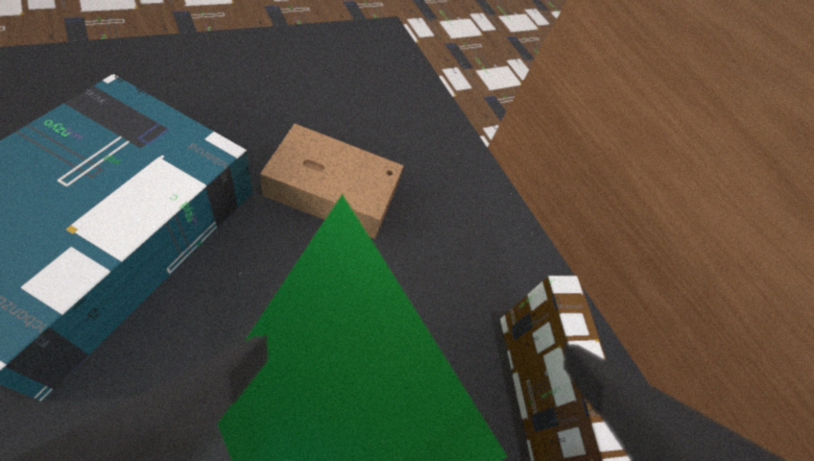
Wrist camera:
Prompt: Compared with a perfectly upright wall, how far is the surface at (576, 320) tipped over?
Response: 90°

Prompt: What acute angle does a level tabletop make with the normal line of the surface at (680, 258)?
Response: 0°

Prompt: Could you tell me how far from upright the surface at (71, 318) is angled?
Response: 0°

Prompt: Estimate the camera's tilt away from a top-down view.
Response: 34°

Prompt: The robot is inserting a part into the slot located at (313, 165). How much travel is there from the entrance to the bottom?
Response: 5 mm

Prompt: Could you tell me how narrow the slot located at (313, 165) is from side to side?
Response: 9 mm

